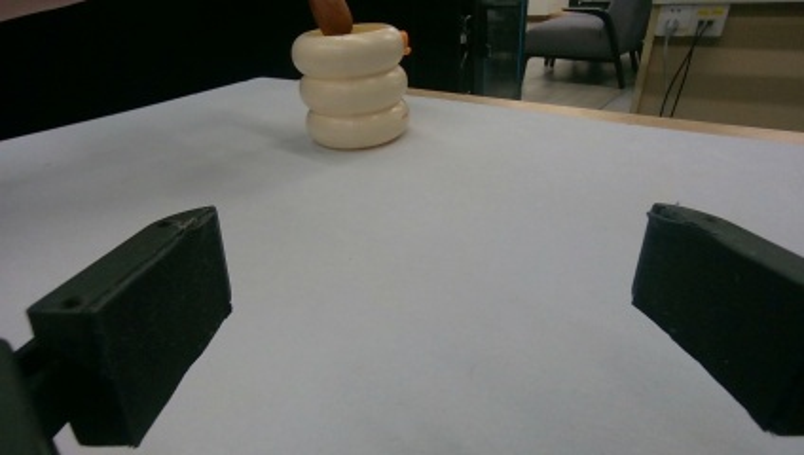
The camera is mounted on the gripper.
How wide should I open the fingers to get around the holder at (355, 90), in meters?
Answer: 0.097
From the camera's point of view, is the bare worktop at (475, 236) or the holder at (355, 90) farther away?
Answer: holder
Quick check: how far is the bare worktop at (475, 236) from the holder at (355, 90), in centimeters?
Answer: 18.3
